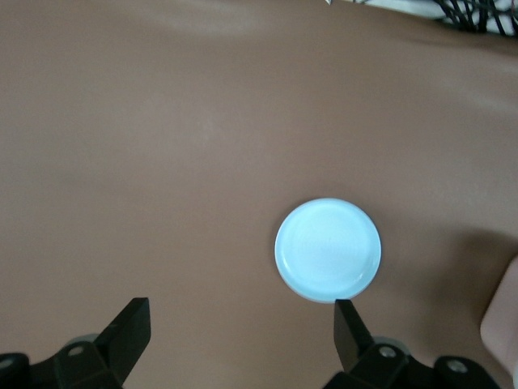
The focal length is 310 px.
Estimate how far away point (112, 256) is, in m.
0.62
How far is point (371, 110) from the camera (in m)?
0.55
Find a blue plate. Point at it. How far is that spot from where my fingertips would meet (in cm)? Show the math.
Where the fingertips would meet: pixel (241, 316), depth ≈ 16.4 cm
Blue plate: pixel (328, 250), depth ≈ 57.1 cm
Ahead = object depth - fingertip depth = 57.1 - 16.4 = 40.7 cm
Right of the fingertips ≈ 13.1 cm
Down from the fingertips ≈ 3.4 cm
Total distance = sqrt(ahead^2 + right^2 + down^2) = sqrt(40.7^2 + 13.1^2 + 3.4^2) = 42.9 cm
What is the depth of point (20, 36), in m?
0.61
